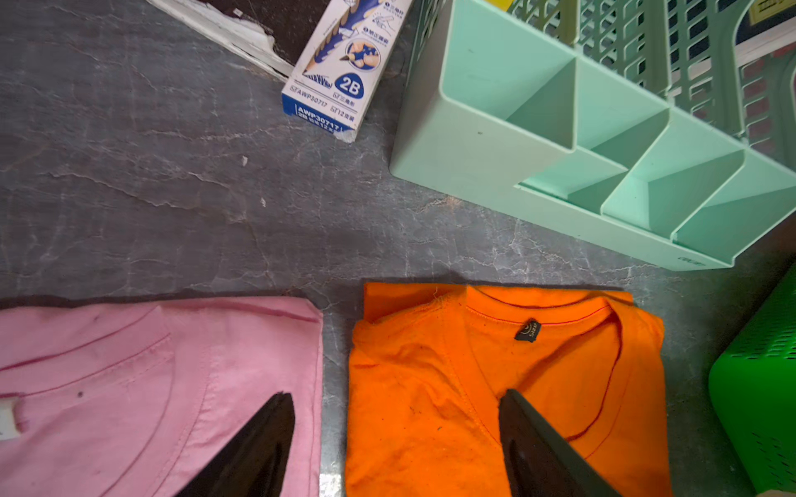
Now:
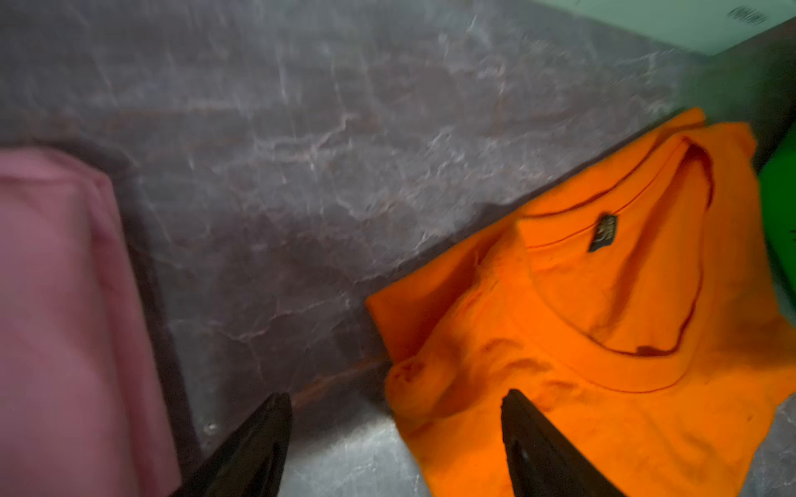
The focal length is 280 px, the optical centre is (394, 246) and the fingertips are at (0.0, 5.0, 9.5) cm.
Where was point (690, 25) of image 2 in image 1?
[654, 256]
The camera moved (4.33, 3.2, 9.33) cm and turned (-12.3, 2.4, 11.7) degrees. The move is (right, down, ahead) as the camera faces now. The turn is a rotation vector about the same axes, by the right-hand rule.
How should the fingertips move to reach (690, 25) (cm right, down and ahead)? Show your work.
Match in image 1: (654, 256)
Lens distortion: small, but non-square pixels can throw off triangulation
Depth ≈ 17.4 cm
Right of the camera ≈ 18.5 cm
Down from the camera ≈ -12.9 cm
Offset = (right, down, depth) - fingertips = (18.5, -12.9, 17.4) - (0.0, 5.0, 9.5) = (18.5, -17.9, 7.9) cm
Is that point where the fingertips would close? no
